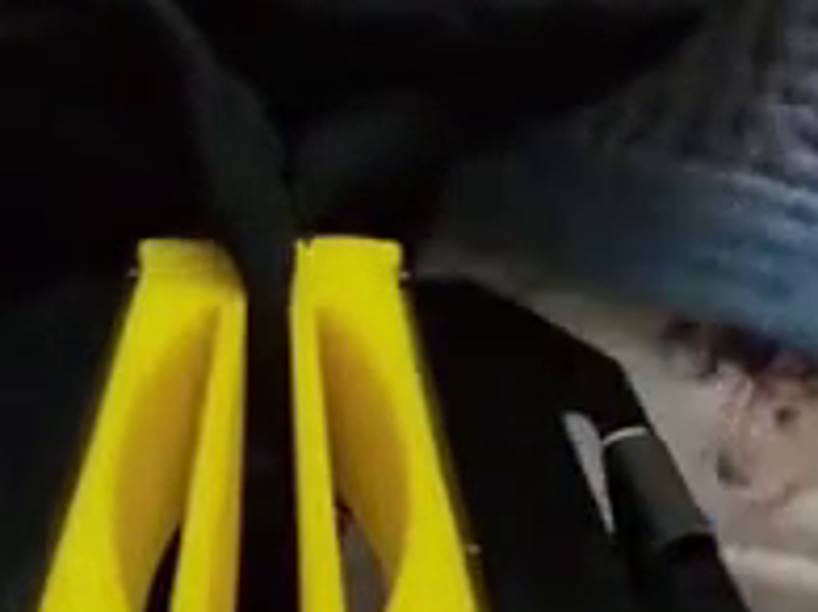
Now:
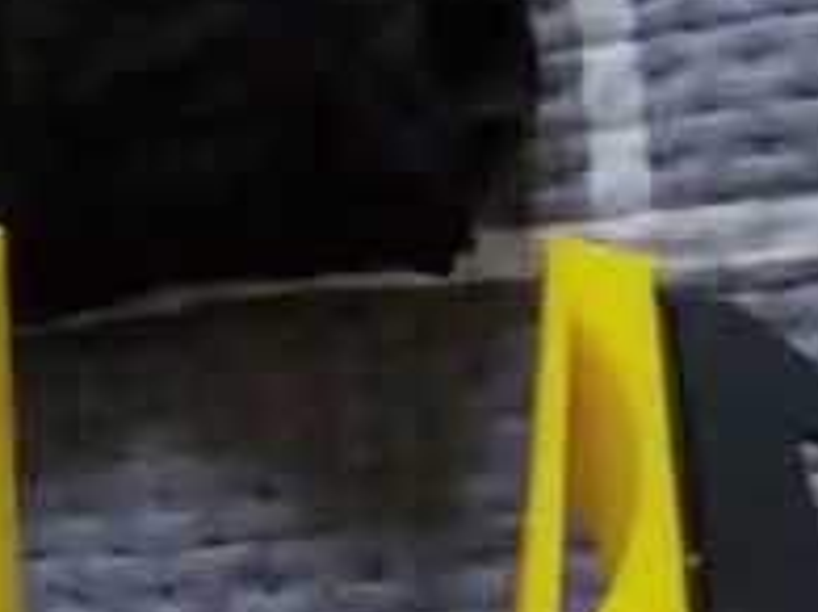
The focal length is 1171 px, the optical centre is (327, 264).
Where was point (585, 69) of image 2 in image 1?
out of view
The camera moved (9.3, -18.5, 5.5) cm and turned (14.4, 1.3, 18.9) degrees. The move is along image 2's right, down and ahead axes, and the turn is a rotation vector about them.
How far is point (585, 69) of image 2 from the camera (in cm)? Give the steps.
Match in image 1: out of view, so can't triangulate
Depth ≈ 17.7 cm
